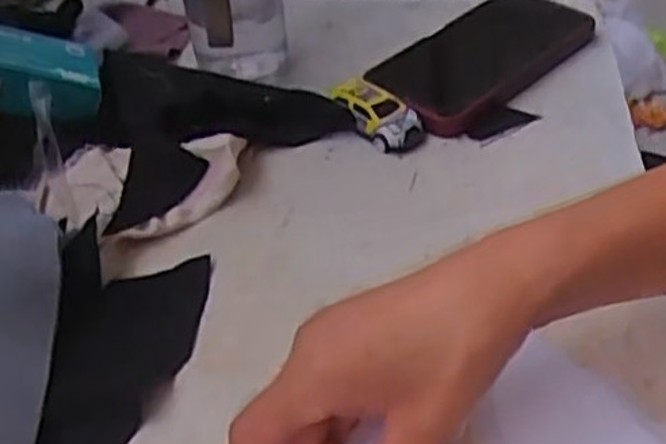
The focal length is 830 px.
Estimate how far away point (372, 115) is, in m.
0.488
